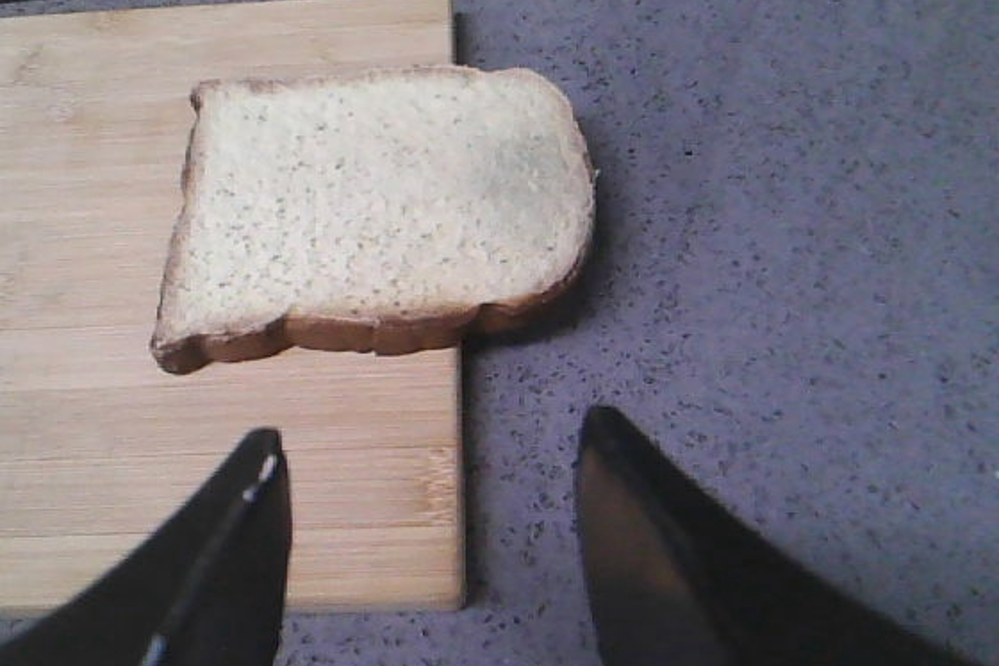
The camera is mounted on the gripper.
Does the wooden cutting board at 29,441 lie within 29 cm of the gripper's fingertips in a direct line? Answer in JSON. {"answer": true}
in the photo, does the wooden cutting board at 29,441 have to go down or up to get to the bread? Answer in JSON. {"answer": "up"}
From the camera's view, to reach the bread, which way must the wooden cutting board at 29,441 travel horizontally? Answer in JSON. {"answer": "right"}
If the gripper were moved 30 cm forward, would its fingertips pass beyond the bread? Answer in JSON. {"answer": true}
